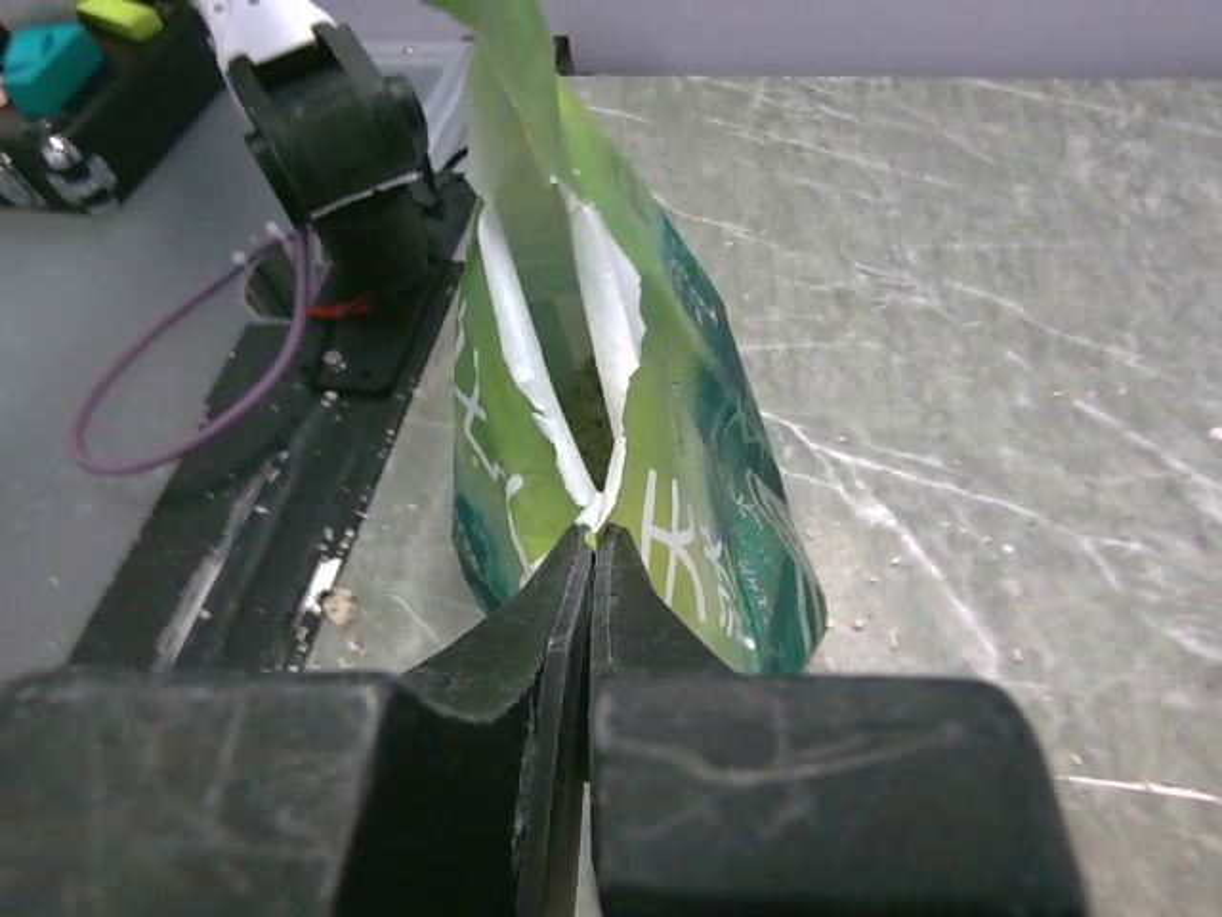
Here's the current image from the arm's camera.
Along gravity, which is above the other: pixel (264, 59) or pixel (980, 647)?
pixel (264, 59)

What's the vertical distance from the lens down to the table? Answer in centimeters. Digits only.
33.2

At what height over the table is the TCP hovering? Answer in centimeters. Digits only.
19.8

